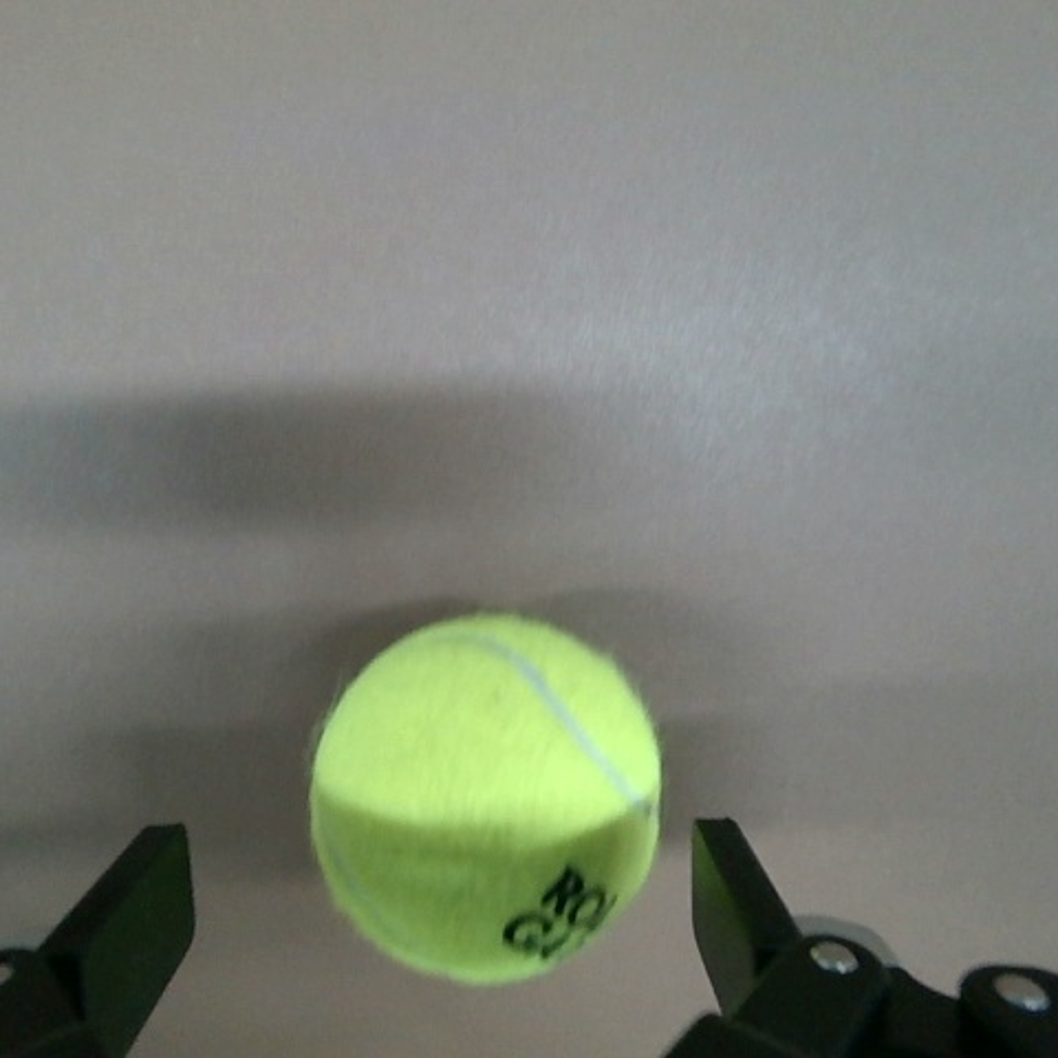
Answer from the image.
camera range to the tennis ball at x=486, y=792 = 5.8in
the tennis ball at x=486, y=792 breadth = 2.6in
